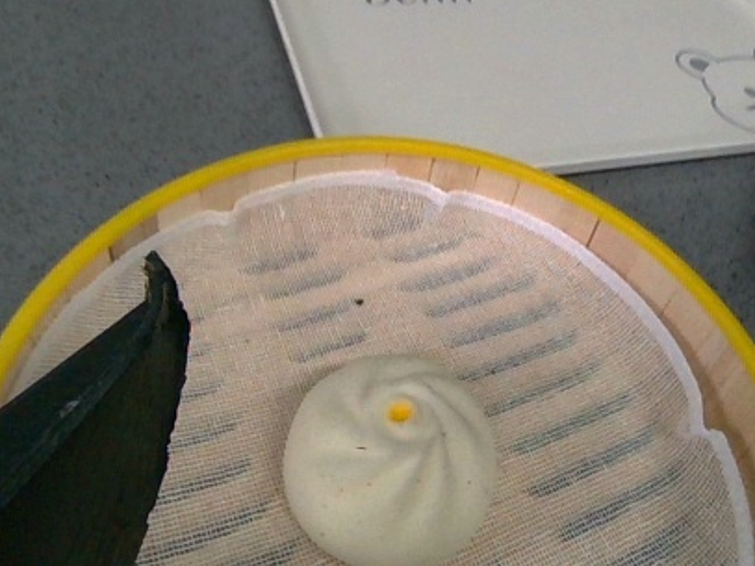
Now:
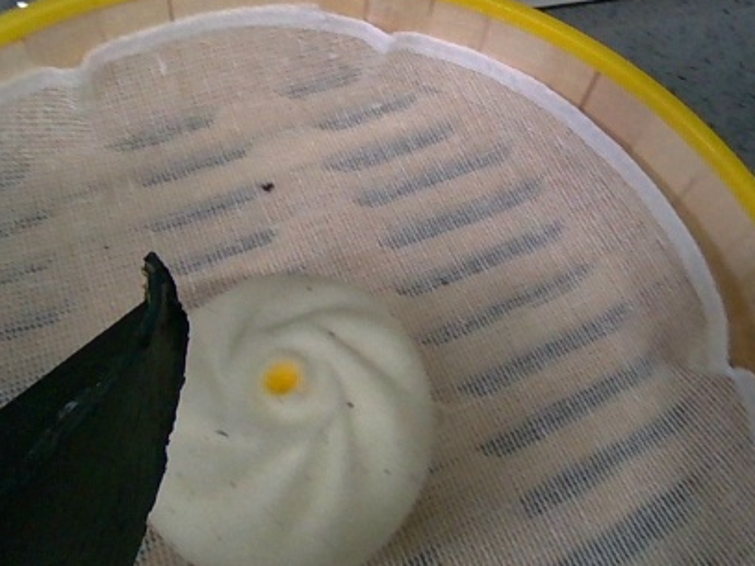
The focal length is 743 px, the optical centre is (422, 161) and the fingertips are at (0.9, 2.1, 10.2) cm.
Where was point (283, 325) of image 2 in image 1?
[397, 380]
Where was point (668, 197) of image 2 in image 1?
[654, 310]
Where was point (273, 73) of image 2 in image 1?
[360, 220]
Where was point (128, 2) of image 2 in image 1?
[269, 167]
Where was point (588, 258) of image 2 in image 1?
[598, 357]
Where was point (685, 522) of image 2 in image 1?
[680, 546]
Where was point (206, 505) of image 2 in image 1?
[350, 499]
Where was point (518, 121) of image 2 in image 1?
[541, 257]
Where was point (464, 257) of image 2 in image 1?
[506, 354]
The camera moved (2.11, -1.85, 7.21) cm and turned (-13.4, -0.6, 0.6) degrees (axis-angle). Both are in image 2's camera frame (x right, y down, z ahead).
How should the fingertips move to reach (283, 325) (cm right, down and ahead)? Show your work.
Match in image 1: (397, 380)
Lens distortion: small
With the camera's turn undone = (397, 380) rotated by (13.4, 0.6, -0.6) degrees = (407, 200)
Parallax in y = 200 - 325 = -125 px
Pixels from centre = 200 - 161 = 39 px
Depth = (focal length * move down - pixels from centre * move ahead) / parallax = (743 * (-1.85) - 39 * 7.21) / (-125) = (-1374.55 - 281.19) / (-125) = -1655.74 / (-125) = 13.2 cm
Right of the camera = (x - centre x) * depth / focal length = (283 - 422) * 13.2 / 743 = -2.5 cm
Down from the camera = (y - centre y) * depth / focal length = (325 - 161) * 13.2 / 743 = 2.9 cm
From the fingertips = (right, down, depth) - fingertips = (-2.5, 2.9, 13.2) - (0.9, 2.1, 10.2) = (-3.4, 0.8, 3.0) cm
Between the fingers? no
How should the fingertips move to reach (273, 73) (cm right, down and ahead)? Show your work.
Match in image 1: (360, 220)
Lens distortion: small
With the camera's turn undone = (360, 220) rotated by (13.4, 0.6, -0.6) degrees = (367, 46)
Parallax in x = 367 - 273 = 94 px
Pixels from centre = 367 - 422 = -55 px
Depth = (focal length * move right - pixels from centre * move ahead) / parallax = (743 * 2.11 - (-55) * 7.21) / 94 = (1567.73 - (-396.55)) / 94 = 1964.28 / 94 = 20.9 cm
Right of the camera = (x - centre x) * depth / focal length = (273 - 422) * 20.9 / 743 = -4.2 cm
Down from the camera = (y - centre y) * depth / focal length = (73 - 161) * 20.9 / 743 = -2.5 cm
From the fingertips = (right, down, depth) - fingertips = (-4.2, -2.5, 20.9) - (0.9, 2.1, 10.2) = (-5.1, -4.6, 10.7) cm
Between the fingers? no
